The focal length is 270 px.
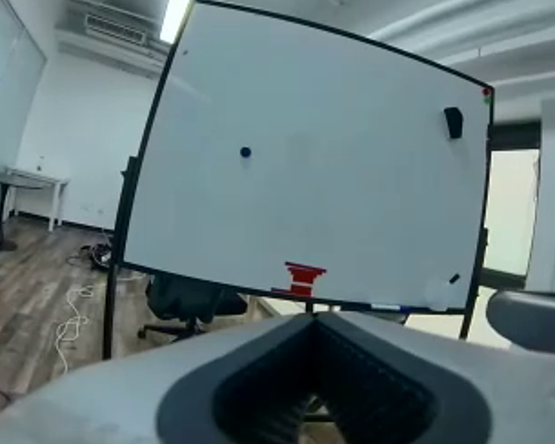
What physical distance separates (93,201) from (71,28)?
2.591 meters

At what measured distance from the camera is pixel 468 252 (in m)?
0.899

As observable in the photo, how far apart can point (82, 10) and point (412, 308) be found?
475.5 centimetres

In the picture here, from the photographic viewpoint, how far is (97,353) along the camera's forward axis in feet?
5.019

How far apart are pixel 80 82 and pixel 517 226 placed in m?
5.301

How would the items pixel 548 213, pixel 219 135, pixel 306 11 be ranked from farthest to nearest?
pixel 306 11 > pixel 548 213 > pixel 219 135

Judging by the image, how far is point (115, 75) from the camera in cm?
372.0

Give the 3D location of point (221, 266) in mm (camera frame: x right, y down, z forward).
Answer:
(-170, 137, 839)

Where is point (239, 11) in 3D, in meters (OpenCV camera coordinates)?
(-0.145, -0.701, 0.758)

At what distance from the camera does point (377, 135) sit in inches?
32.78

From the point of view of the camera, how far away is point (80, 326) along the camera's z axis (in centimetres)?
174.7

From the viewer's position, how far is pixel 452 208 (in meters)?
0.878

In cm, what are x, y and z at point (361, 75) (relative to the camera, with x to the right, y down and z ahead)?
(28.1, -49.0, 80.9)

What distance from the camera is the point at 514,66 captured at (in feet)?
2.700

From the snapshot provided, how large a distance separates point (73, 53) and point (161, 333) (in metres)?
4.220

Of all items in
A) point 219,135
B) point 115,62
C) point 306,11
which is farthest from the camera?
point 115,62

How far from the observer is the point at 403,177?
0.852 metres

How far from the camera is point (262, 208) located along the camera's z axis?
2.723 feet

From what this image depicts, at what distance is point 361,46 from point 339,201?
55.2 cm

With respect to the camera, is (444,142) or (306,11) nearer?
(444,142)

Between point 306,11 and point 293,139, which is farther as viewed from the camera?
point 306,11

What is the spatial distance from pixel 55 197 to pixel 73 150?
77.2cm

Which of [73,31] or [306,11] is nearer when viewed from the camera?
[306,11]
